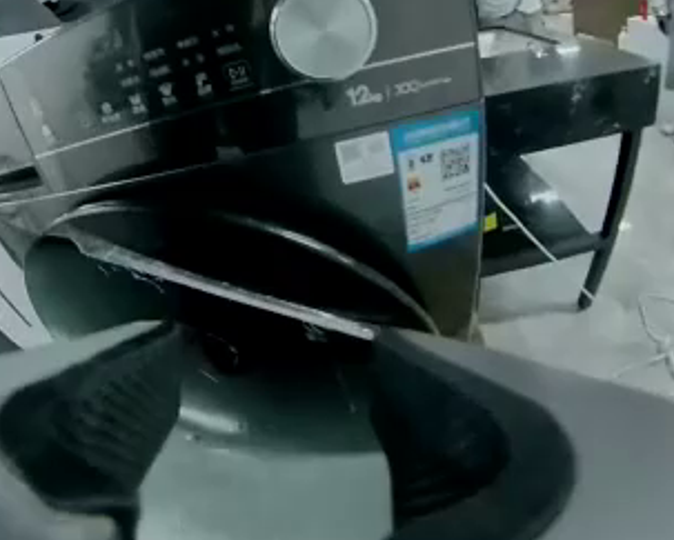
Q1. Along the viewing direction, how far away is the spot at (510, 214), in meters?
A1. I'd estimate 0.949 m.

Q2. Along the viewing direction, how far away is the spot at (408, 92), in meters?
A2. I'd estimate 0.201 m.

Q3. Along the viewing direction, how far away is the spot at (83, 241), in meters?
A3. I'd estimate 0.222 m.

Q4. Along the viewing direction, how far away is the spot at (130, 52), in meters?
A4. I'd estimate 0.166 m.

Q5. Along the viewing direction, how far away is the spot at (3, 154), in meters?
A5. I'd estimate 0.221 m.

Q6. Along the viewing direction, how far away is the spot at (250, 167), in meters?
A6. I'd estimate 0.230 m.

